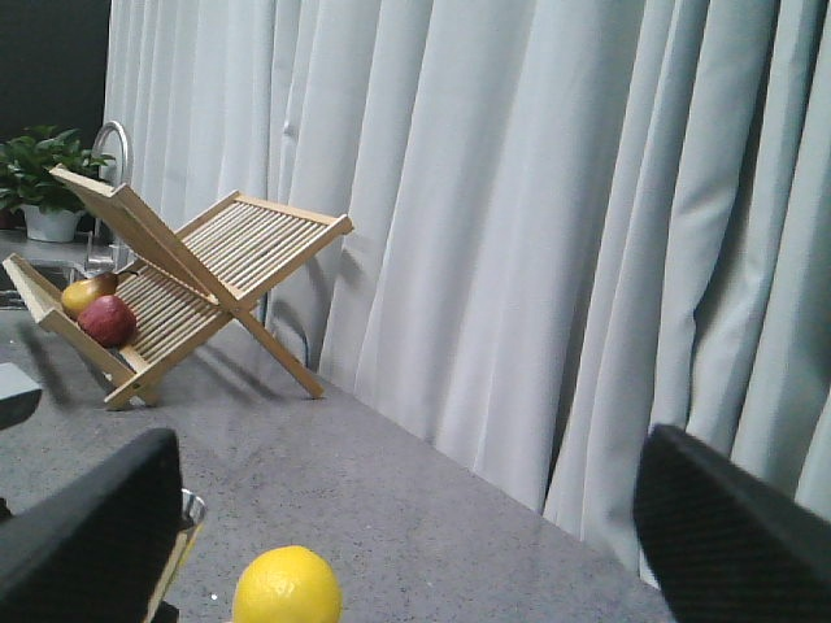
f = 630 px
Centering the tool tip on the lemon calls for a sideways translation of 7.3 cm to the left.
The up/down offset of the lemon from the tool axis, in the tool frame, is 21.6 cm down.
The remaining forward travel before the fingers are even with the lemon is 19.2 cm.
